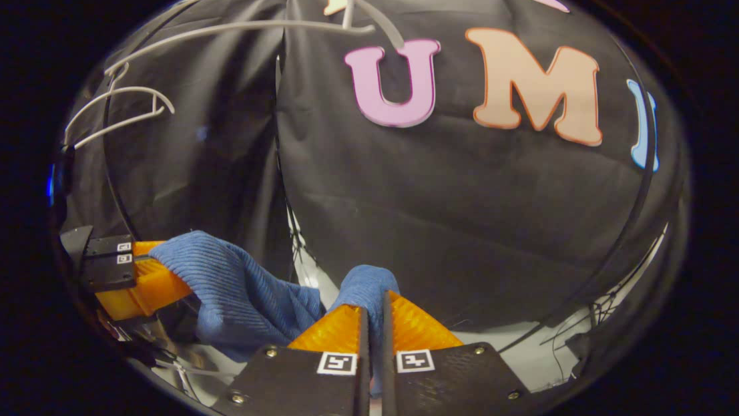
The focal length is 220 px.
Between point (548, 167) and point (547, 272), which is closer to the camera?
point (548, 167)

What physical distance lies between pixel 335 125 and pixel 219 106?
41.8 cm

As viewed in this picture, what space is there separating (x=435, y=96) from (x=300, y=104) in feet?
1.611

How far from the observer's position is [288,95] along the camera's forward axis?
0.671m

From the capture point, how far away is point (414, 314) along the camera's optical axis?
102mm

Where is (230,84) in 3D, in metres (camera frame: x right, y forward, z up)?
(-0.477, 0.487, 0.475)

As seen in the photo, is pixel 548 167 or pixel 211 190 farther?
pixel 211 190

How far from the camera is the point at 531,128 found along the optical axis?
34.0 centimetres

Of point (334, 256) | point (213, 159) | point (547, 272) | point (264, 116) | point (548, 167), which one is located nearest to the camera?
point (548, 167)

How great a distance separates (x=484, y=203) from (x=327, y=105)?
0.583 m

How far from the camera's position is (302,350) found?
0.205 feet

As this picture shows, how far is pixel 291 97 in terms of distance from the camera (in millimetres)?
667

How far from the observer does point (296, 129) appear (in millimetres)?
715

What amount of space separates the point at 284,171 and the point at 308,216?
9.75 inches

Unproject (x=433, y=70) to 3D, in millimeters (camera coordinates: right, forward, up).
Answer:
(153, 394, 377)

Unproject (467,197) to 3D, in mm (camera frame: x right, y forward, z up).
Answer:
(256, 511, 32)

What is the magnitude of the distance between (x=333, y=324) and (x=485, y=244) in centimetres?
57.2

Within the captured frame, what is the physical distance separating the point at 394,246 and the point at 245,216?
0.593m

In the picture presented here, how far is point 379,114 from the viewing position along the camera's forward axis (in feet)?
1.761

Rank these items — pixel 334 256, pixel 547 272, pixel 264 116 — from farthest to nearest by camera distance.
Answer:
pixel 334 256 > pixel 264 116 > pixel 547 272

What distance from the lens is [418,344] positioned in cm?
7.4

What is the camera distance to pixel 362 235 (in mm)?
790

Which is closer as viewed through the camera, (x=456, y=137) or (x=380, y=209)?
(x=456, y=137)
